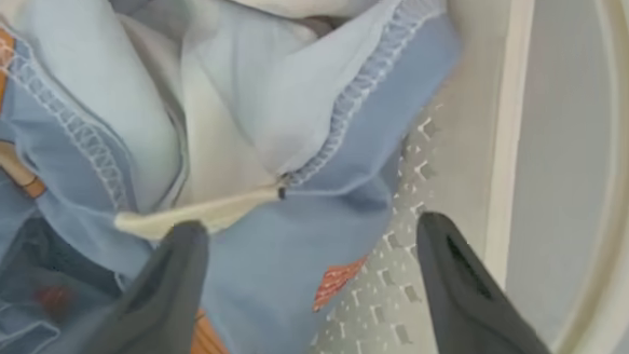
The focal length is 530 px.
Q: Estimate the extra distance from the camera to the spot at (46, 291) compared with the spot at (55, 125).
A: About 2.6 in
Q: Does the clothes seen at (15, 84) sit beyond the 9 in mark from the camera?
A: No
Q: between the spot at (154, 144) and the spot at (547, 268) which is further from camera
A: The spot at (547, 268)
Q: checking depth order, the spot at (548, 101) or the spot at (201, 163) nearer the camera?
A: The spot at (201, 163)
Q: Next, the distance between the clothes seen at (15, 84) and the spot at (46, 291).
A: About 3.6 in
